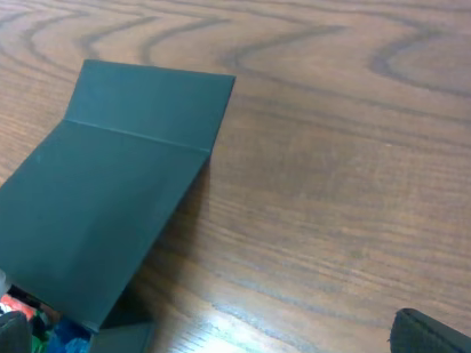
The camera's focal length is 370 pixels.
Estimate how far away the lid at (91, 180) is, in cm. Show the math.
Physical size ≈ 25.5 cm
Edge pixels: (22, 288), (164, 68)
Size in pixels = sqrt((164 - 22)^2 + (288 - 68)^2) = 262 px
Distance = focal length * physical size / size in pixels = 370 * 25.5 / 262 = 36.0 cm
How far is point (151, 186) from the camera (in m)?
0.344
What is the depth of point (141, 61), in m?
0.409
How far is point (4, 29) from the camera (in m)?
0.526
